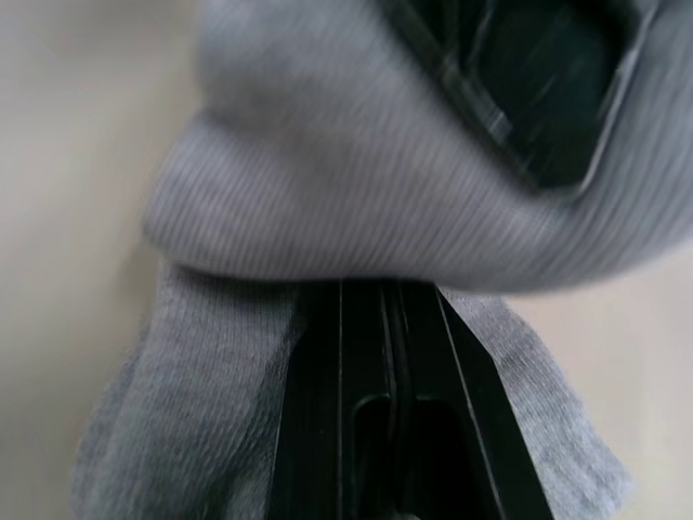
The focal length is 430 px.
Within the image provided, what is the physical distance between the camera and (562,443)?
7.9 centimetres

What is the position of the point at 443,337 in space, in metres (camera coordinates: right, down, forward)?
(0.014, 0.011, 0.060)

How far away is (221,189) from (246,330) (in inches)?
1.00

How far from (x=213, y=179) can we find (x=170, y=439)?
3.8 centimetres

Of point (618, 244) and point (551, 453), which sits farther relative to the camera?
point (551, 453)

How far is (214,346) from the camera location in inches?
2.75

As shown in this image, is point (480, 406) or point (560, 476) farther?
point (560, 476)

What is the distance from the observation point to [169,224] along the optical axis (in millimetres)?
61

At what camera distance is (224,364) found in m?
0.069

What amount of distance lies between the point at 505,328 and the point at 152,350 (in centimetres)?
6.8

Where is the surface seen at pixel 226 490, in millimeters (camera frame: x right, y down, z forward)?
(-18, 36, 64)

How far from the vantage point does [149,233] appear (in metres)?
0.063

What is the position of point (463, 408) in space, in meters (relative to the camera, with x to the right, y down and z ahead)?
(0.015, 0.020, 0.055)

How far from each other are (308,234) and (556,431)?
0.061 m

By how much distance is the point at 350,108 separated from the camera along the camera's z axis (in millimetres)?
54

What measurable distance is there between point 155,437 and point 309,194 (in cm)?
4.1

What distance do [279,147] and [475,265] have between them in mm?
32

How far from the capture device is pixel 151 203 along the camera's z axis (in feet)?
0.202

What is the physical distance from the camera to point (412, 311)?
0.061 meters

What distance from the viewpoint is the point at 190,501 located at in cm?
6.1
